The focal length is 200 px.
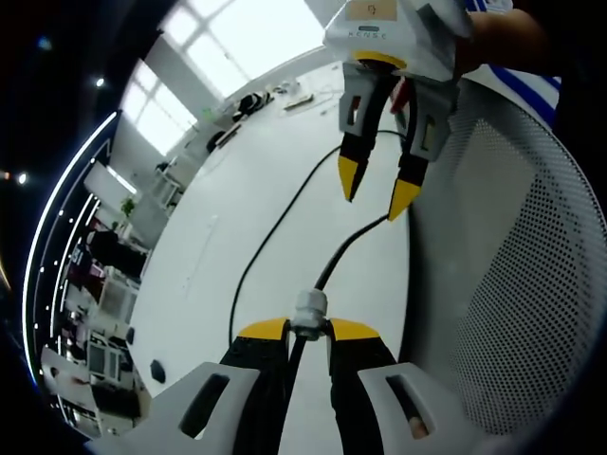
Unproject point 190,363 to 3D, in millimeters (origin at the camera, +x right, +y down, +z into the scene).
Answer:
(-292, 337, 354)

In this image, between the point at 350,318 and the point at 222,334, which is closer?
the point at 350,318

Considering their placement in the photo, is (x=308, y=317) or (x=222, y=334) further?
(x=222, y=334)

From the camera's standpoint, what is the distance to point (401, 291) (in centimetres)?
25.1

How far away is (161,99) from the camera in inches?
82.94

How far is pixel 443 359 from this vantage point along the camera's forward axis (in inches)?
6.63

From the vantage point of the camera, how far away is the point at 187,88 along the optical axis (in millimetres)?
1996

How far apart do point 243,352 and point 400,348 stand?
233 millimetres

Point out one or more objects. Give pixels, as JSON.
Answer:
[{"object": "cable gland", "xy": [310, 307]}]

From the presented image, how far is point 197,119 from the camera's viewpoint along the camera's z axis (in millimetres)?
2442

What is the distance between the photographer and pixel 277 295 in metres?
0.351

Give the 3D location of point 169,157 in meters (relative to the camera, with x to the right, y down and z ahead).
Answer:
(-2.695, -1.395, 3.080)

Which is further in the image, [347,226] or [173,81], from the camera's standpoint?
[173,81]

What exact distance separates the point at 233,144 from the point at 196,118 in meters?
2.266

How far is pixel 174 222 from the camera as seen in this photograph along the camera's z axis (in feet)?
2.901

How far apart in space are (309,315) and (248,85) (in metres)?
2.633

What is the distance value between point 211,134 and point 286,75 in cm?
113.5

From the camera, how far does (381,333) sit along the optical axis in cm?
23.4
